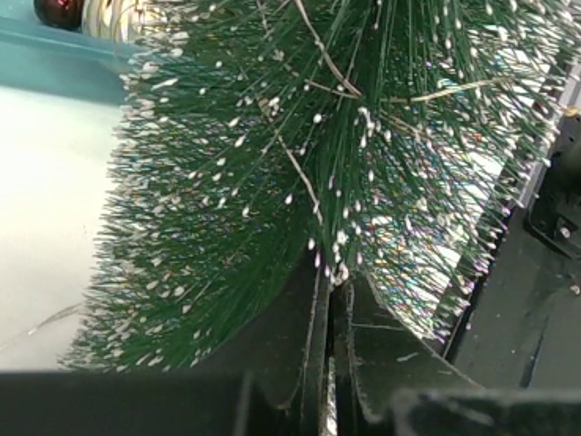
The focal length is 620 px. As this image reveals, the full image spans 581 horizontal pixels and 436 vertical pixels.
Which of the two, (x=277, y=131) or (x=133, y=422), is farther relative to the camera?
(x=277, y=131)

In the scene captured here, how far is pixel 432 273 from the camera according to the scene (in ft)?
0.491

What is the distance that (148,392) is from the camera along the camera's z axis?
0.112 ft

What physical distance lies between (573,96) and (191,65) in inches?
26.01

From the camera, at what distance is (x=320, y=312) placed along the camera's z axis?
0.103 meters

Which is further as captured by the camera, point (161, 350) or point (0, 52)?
point (0, 52)

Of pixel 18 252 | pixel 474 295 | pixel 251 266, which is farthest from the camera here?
pixel 474 295

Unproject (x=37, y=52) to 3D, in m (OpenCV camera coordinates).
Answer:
(-0.154, -0.101, 0.377)

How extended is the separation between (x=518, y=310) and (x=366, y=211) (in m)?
0.404

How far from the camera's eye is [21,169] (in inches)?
15.65

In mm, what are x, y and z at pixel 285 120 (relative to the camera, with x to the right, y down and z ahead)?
(-1, -22, 137)

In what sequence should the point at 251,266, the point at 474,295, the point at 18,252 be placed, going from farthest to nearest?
1. the point at 474,295
2. the point at 18,252
3. the point at 251,266

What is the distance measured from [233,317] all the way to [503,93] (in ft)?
0.278

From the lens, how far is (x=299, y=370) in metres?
0.079

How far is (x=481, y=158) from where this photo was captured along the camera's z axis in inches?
5.39

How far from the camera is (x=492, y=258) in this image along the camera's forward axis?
1.684ft

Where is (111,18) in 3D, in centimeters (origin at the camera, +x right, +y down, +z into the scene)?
(-12.0, -13.4, 41.2)

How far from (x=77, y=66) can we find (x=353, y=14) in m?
0.312

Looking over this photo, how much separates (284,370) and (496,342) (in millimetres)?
434

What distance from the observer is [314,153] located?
0.138 metres

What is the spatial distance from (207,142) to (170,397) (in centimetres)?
12.0

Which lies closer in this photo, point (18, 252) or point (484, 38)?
point (484, 38)

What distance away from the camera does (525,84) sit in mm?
124
